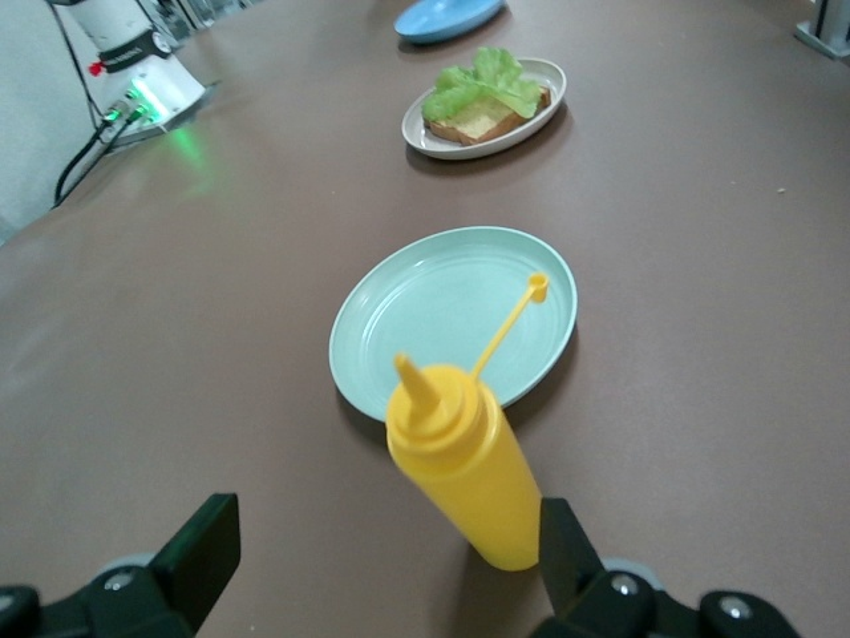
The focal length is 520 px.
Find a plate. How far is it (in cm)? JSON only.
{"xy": [434, 302], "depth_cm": 43.7}
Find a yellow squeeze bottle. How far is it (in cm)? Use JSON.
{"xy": [453, 444], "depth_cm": 18.3}
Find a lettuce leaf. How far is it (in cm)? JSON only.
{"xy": [494, 73], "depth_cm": 60.5}
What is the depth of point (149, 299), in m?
0.607
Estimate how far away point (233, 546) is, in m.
0.147
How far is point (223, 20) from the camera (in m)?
1.515
